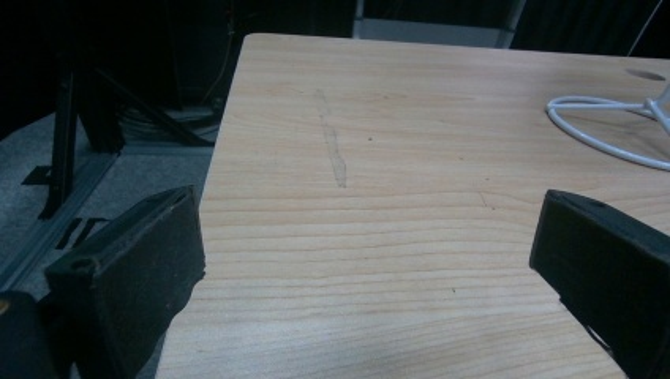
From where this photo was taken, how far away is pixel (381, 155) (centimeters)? ~24.4 centimeters
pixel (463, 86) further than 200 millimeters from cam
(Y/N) Y
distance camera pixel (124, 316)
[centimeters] ~6.0 centimeters
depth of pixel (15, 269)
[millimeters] ~870 millimeters
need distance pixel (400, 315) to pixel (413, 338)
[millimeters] ~11 millimeters
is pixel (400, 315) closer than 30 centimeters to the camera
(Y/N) Y
